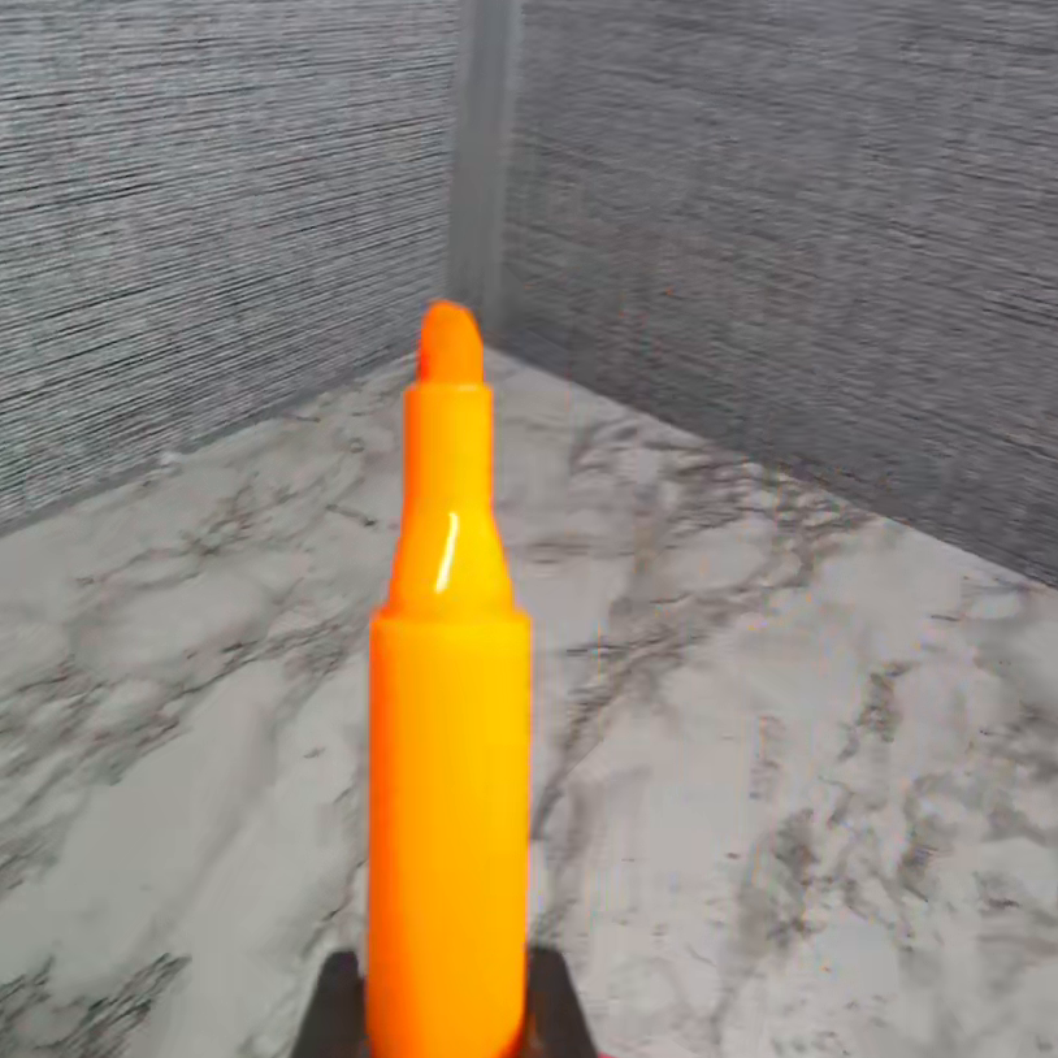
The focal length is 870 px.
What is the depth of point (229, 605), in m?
0.541
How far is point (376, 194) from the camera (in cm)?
81.0
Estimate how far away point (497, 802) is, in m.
0.077
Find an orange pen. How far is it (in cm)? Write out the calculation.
Position in the image: (447, 758)
Opposite edges: (369, 782), (528, 784)
Apparent span = sqrt((528 - 369)**2 + (784 - 782)**2) = 159 px
Actual span ~ 1.4 cm
Distance = focal length * actual span / apparent span = 870 * 1.4 / 159 = 7.7 cm
